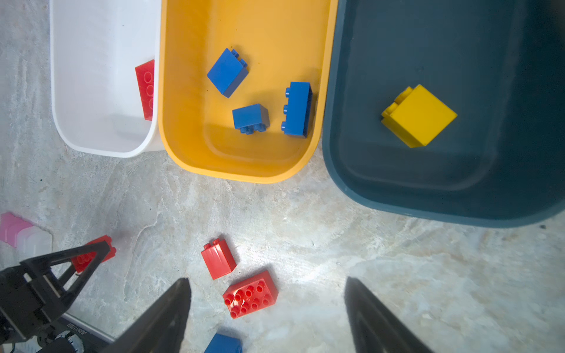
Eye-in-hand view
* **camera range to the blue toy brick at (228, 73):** 0.228 m
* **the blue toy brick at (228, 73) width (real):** 0.036 m
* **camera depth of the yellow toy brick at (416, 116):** 0.168 m
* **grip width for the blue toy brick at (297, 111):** 0.027 m
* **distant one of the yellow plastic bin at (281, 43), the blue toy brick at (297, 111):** The yellow plastic bin
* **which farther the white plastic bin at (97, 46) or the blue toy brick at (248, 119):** The white plastic bin
